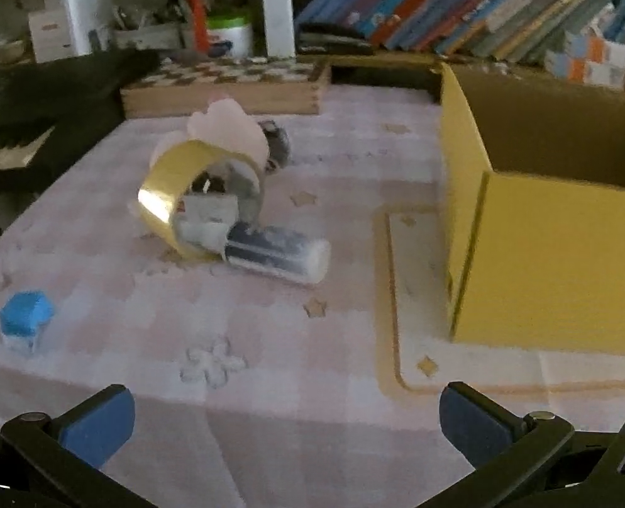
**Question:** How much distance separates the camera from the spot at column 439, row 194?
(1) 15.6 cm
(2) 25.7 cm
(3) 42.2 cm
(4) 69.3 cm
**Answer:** 3

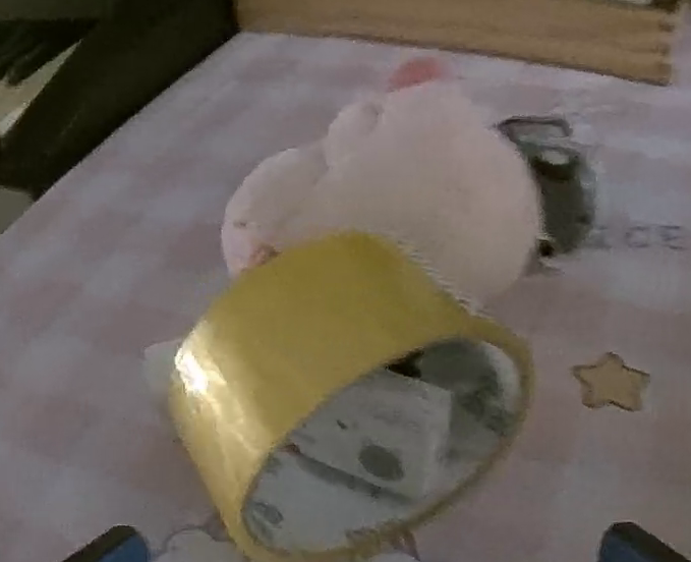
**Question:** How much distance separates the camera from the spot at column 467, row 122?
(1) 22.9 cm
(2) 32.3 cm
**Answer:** 1

